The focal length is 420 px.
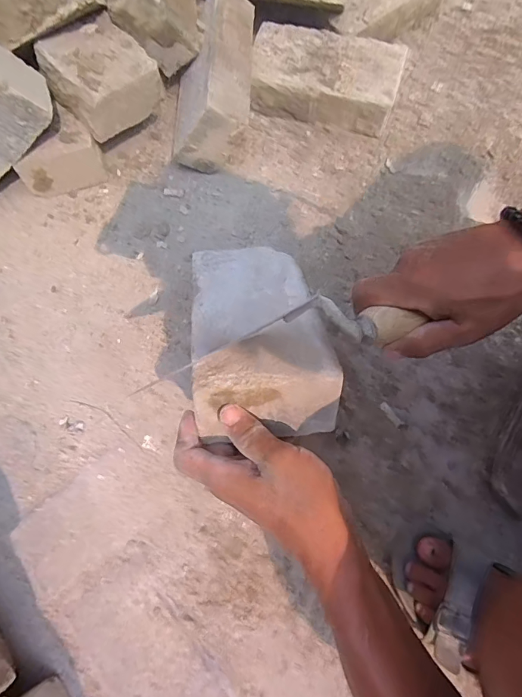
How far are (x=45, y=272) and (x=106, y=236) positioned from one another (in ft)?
0.306

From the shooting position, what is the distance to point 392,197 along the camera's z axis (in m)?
0.608

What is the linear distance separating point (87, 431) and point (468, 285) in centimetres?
41.9

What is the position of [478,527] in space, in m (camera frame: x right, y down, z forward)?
(0.243, 0.201, 0.473)

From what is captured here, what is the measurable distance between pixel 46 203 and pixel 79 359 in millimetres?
232

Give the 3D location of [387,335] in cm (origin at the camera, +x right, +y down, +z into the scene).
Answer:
(8.8, -0.8, 30.1)

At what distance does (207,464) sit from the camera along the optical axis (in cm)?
28.0

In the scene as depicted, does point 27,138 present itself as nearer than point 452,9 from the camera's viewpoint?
Yes

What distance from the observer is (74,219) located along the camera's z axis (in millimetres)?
581

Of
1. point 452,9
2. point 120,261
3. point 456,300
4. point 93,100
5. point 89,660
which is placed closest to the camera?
point 456,300

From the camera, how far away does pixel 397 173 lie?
2.027ft

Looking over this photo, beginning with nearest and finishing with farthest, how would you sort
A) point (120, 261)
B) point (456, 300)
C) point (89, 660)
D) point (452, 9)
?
point (456, 300)
point (89, 660)
point (120, 261)
point (452, 9)

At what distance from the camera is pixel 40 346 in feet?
1.716

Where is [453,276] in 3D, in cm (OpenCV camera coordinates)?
(12.7, -4.7, 28.7)

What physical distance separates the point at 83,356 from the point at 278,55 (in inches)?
18.97

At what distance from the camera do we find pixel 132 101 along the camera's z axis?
0.531 m

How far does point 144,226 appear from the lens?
58.1cm

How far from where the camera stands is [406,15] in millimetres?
653

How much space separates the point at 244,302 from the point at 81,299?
28.5 cm

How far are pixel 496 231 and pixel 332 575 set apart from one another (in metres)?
0.249

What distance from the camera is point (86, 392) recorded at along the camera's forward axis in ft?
1.661

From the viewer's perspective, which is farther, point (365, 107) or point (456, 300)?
point (365, 107)

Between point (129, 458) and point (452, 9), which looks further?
point (452, 9)
